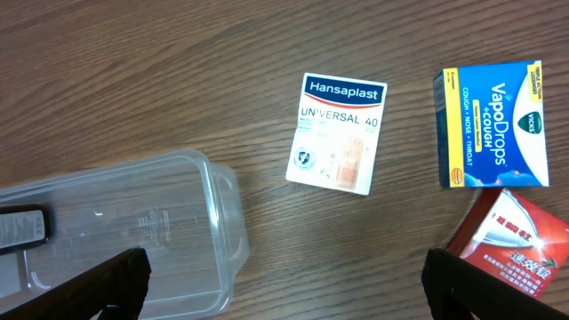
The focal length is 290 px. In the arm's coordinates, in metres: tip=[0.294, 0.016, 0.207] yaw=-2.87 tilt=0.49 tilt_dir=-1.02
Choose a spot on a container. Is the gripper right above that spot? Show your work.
Container: at (156, 203)
Going straight down, the gripper lands at: (311, 199)
Error right in the image: about -0.180 m
Error up in the image: about -0.009 m
Image right, in the arm's axes = (cos(yaw), sin(yaw)) = (cos(-2.87), sin(-2.87)) = (-0.963, -0.268)
Image up, in the arm's axes = (-sin(yaw), cos(yaw)) = (0.268, -0.963)
Move = error right * image right + error up * image up = -0.180 * (-0.963, -0.268) + (-0.009) * (0.268, -0.963) = (0.171, 0.057) m
Target = tip + move = (0.294, 0.016) + (0.171, 0.057) = (0.465, 0.073) m
Distance to move = sqrt(0.171^2 + 0.057^2) = 0.180 m
Lined up (within 0.02 m)? 0.180 >= 0.02, so no
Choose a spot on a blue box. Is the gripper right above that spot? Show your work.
Blue box: at (489, 96)
Going straight down, the gripper lands at: (311, 199)
Error right in the image: about 0.161 m
Error up in the image: about 0.100 m
Image right, in the arm's axes = (cos(yaw), sin(yaw)) = (cos(-2.87), sin(-2.87)) = (-0.963, -0.268)
Image up, in the arm's axes = (-sin(yaw), cos(yaw)) = (0.268, -0.963)
Move = error right * image right + error up * image up = 0.161 * (-0.963, -0.268) + 0.100 * (0.268, -0.963) = (-0.128, -0.139) m
Target = tip + move = (0.294, 0.016) + (-0.128, -0.139) = (0.166, -0.123) m
Distance to move = sqrt((-0.128)^2 + (-0.139)^2) = 0.189 m
Lined up (within 0.02 m)? 0.189 >= 0.02, so no
